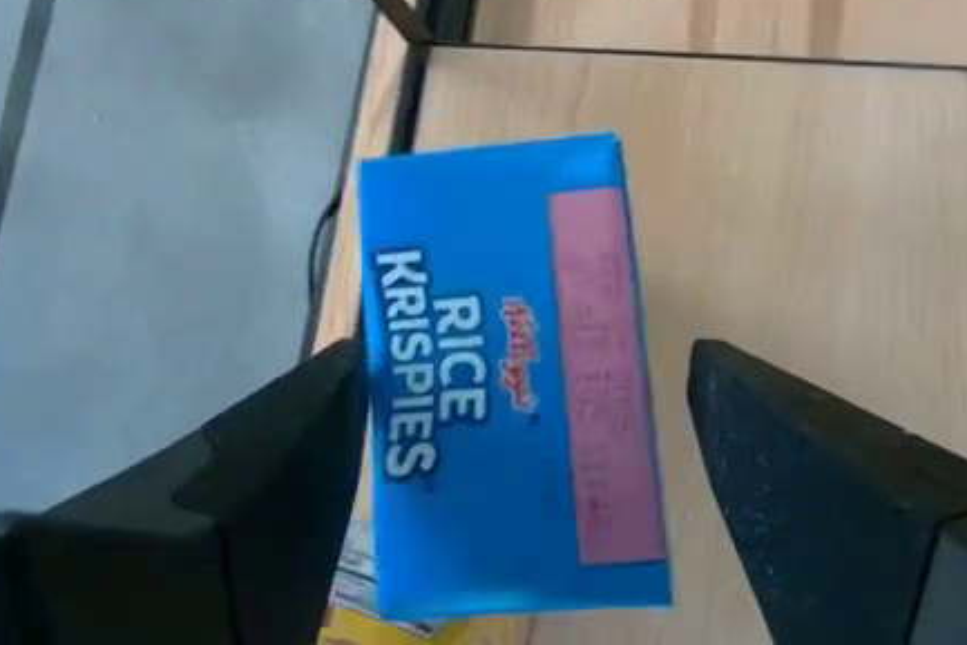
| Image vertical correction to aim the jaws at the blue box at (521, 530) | Down |
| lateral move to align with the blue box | Left 4 mm |
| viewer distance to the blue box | 97 mm |
